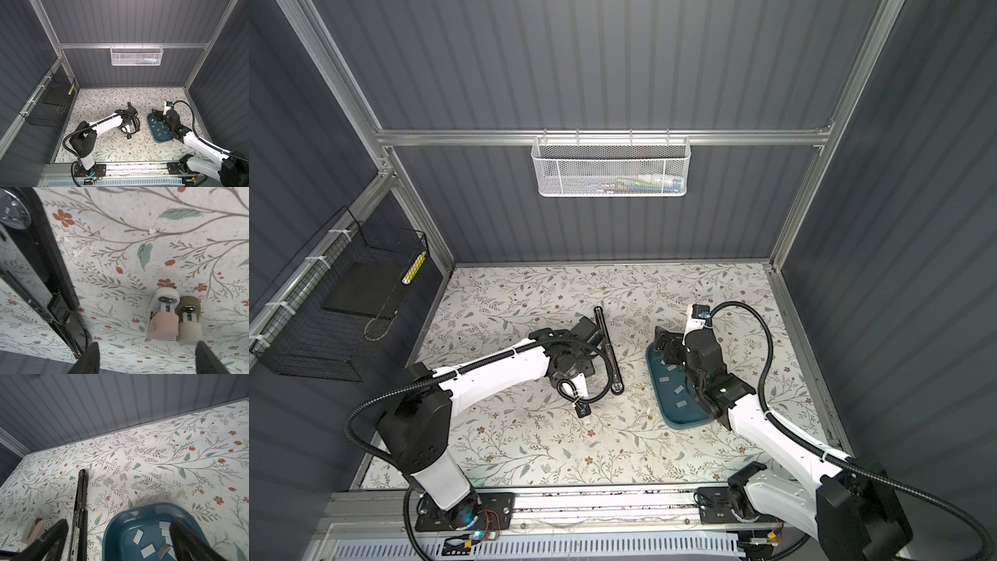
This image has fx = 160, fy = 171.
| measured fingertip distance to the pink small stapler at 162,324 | 4.9 cm |
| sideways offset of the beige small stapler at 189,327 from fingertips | 4.2 cm to the right |
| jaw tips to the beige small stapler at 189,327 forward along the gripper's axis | 4.6 cm |
